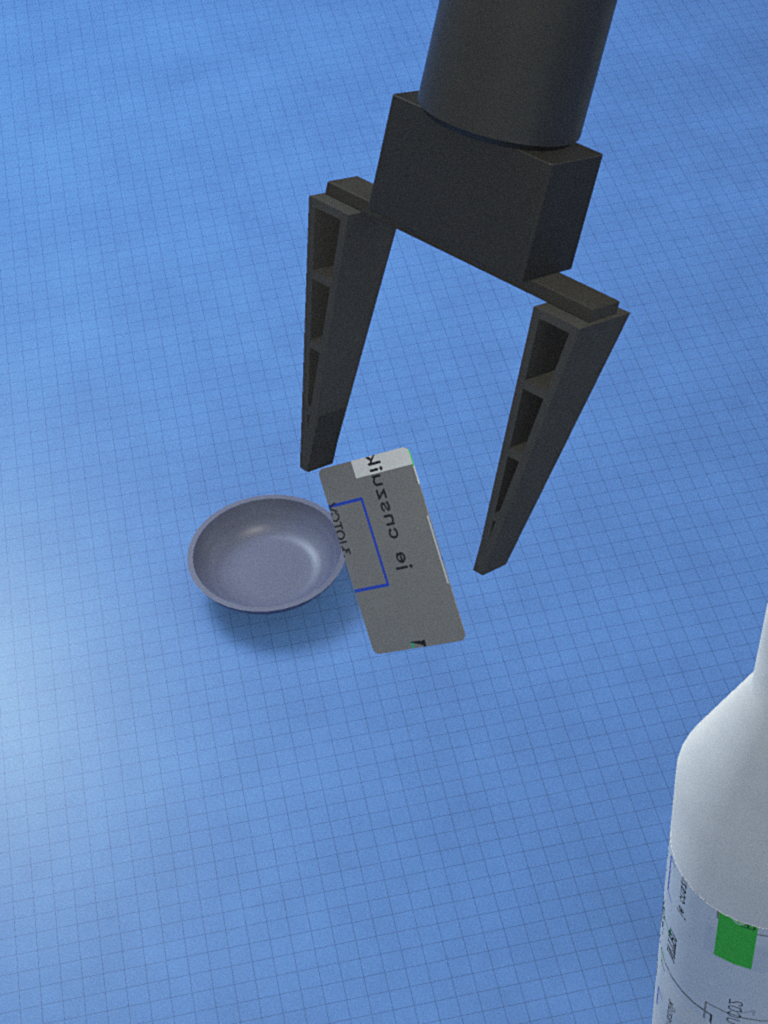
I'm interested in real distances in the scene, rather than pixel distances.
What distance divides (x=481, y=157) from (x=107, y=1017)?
0.40m

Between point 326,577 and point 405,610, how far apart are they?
172 millimetres

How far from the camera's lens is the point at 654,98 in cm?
127.7

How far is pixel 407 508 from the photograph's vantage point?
782 millimetres

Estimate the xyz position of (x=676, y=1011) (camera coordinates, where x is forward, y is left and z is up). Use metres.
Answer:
(0.721, -0.115, -0.196)

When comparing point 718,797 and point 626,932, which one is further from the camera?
point 626,932

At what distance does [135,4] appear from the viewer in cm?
140.5

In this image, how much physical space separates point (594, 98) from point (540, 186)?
63.2 centimetres

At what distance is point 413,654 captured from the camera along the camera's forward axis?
0.94 metres

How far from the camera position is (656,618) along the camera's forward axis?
3.099 ft

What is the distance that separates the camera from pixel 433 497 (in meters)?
1.01

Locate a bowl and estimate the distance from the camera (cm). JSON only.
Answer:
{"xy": [265, 554], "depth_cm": 98.6}

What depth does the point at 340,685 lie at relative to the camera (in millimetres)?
925

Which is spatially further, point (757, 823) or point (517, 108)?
point (517, 108)

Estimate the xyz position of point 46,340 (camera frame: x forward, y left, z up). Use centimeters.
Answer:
(112.9, 20.7, 10.5)

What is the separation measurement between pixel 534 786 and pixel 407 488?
0.595 feet

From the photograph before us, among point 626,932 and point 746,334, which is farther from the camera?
point 746,334

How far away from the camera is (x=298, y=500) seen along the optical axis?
0.99 metres
